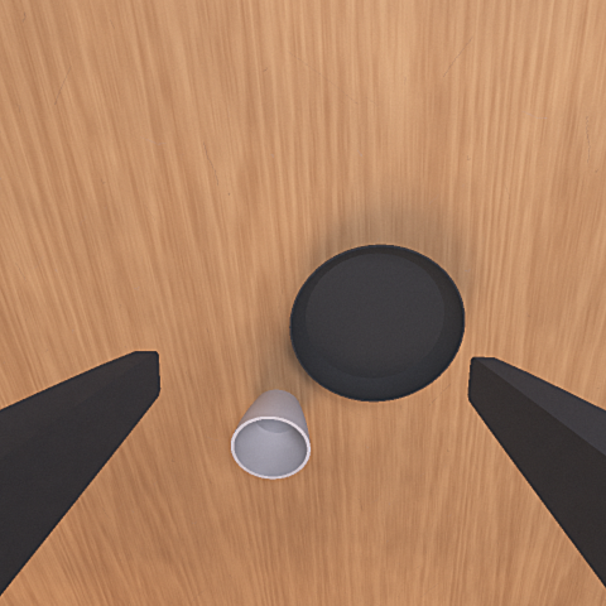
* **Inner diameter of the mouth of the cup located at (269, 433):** 4.6 cm
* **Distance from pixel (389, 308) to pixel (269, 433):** 12.6 cm
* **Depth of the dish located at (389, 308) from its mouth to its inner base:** 1.4 cm
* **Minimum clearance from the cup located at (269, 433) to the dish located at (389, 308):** 2.3 cm
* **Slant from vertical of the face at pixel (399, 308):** 90°
